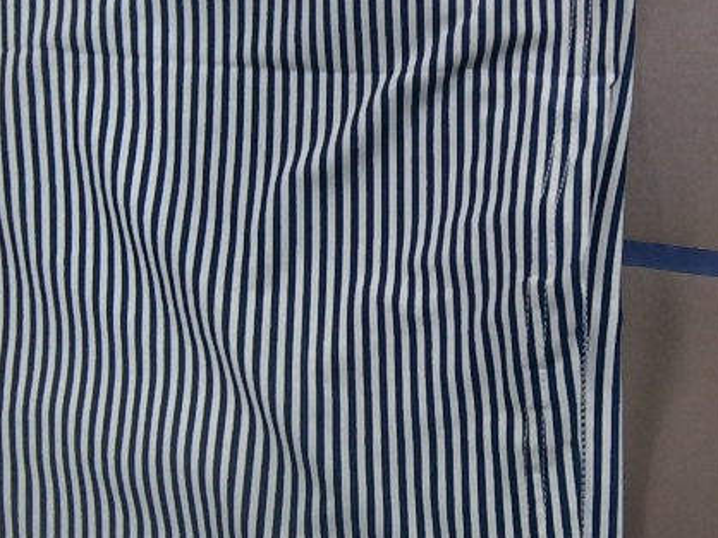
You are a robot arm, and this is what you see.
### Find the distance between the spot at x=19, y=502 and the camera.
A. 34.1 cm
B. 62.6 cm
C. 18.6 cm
A

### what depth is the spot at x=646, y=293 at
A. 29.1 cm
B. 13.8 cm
A

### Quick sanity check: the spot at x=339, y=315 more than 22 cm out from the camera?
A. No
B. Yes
B

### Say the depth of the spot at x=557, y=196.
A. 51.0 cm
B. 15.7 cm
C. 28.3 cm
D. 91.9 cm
C

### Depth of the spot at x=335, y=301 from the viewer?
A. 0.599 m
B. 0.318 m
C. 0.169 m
B

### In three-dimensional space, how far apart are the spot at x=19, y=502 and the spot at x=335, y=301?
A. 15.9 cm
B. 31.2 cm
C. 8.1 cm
A

